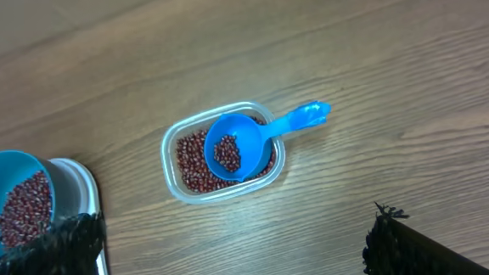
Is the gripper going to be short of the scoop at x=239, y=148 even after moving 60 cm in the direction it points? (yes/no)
No.
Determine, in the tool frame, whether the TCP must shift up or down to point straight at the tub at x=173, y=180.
Down.
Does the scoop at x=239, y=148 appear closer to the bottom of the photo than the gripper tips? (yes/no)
No.
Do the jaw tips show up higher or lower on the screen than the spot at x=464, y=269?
Higher.
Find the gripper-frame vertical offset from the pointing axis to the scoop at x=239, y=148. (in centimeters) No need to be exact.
Down by 12 cm.
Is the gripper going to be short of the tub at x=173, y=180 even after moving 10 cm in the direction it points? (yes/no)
Yes.
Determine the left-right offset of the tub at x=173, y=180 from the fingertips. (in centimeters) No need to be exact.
Left by 9 cm.
